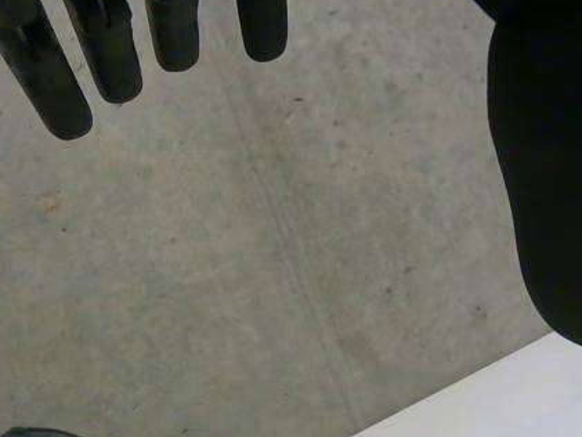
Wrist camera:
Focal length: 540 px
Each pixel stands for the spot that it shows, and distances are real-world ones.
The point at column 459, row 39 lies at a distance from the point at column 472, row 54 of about 27 millimetres.
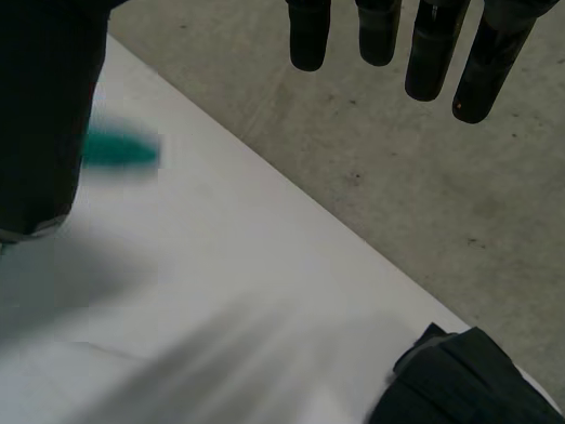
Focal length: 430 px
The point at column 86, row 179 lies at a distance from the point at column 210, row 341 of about 190 millimetres.
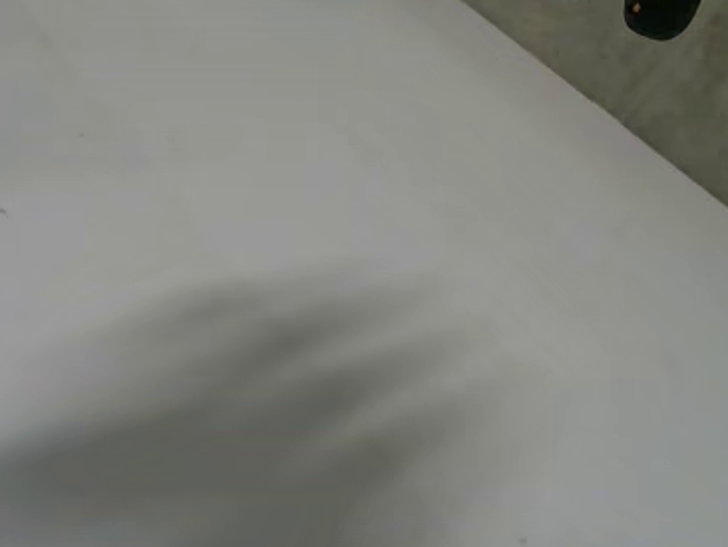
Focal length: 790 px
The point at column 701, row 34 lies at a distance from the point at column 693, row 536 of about 518 millimetres.
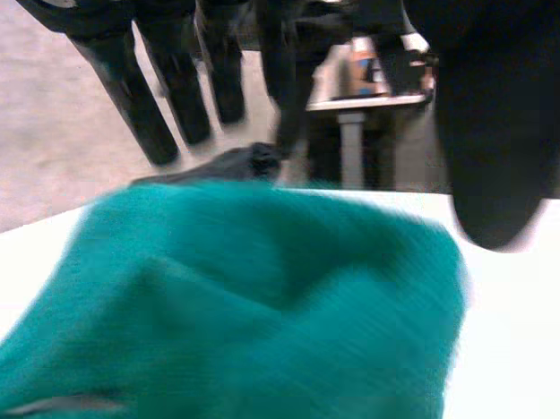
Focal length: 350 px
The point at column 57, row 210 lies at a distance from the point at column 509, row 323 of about 806 millimetres.
